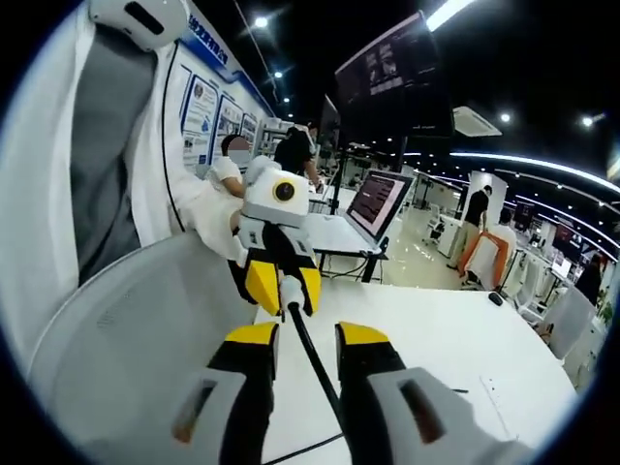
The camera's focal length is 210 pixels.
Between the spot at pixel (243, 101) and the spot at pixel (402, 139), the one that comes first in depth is the spot at pixel (402, 139).
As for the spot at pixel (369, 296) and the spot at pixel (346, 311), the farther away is the spot at pixel (369, 296).
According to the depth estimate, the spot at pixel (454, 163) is 171.3 in from the camera.
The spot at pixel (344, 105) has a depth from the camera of 29.6 in.
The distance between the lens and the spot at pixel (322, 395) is 10.9 in.
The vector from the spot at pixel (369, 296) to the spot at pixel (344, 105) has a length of 30.4 in.
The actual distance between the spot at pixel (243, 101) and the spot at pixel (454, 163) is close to 209.9 in.
